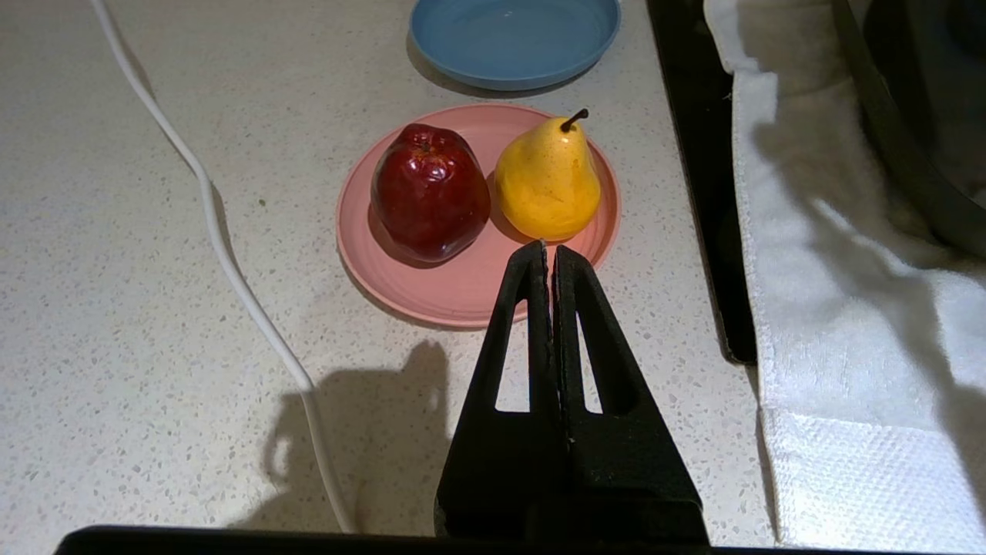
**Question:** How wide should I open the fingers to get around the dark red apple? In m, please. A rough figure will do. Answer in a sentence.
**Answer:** It measures about 0.07 metres.

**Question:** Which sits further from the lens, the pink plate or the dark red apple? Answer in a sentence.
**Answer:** The pink plate sits farther back.

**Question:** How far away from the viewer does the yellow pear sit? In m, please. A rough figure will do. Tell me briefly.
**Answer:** About 0.29 metres.

